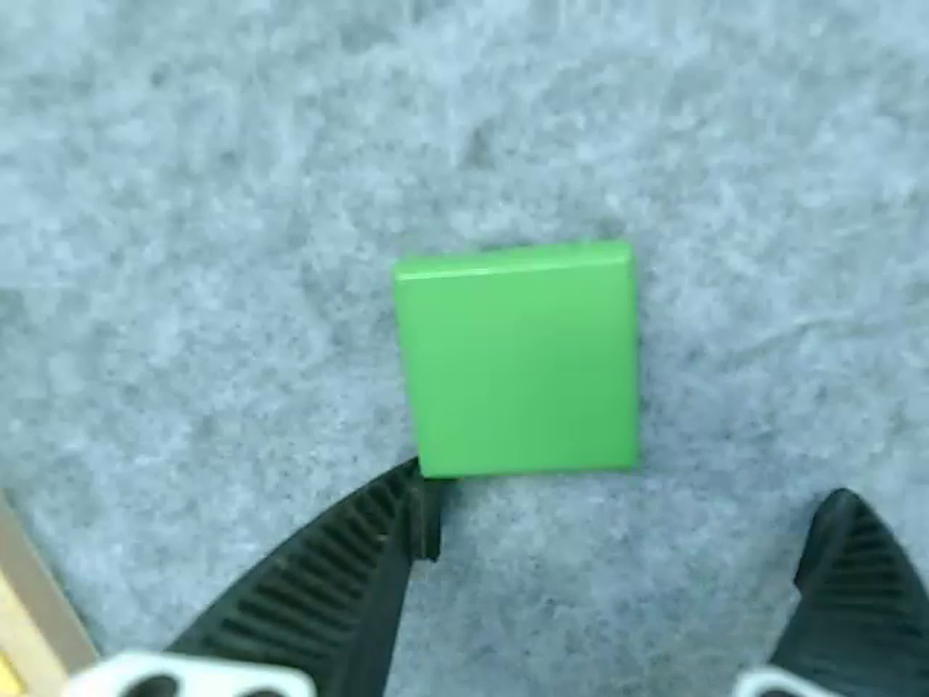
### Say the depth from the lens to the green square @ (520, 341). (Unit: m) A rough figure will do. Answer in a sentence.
The green square @ (520, 341) appears at a camera distance of 0.10 m.

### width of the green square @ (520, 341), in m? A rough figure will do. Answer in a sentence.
The breadth of the green square @ (520, 341) is about 0.03 m.

